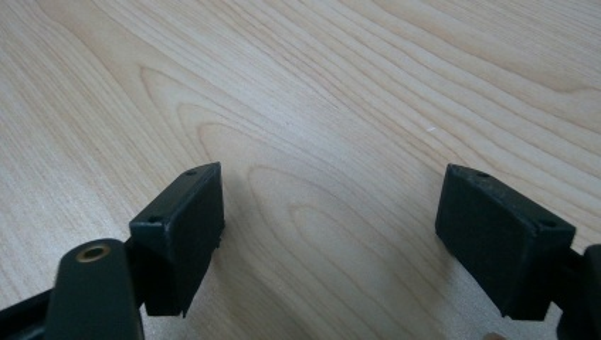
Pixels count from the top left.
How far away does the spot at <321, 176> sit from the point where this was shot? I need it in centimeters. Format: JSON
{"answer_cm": 11.6}
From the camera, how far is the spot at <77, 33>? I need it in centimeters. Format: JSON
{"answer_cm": 15.5}
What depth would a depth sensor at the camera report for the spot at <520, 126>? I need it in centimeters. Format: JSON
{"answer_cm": 12.6}
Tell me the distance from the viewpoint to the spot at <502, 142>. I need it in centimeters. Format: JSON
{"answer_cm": 12.3}
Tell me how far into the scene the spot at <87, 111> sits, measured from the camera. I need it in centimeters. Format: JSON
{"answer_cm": 13.1}
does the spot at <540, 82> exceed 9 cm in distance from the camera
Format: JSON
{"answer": true}
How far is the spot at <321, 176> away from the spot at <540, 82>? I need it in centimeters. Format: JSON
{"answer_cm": 11.0}
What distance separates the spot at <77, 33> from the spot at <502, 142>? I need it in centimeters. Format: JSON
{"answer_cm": 20.5}
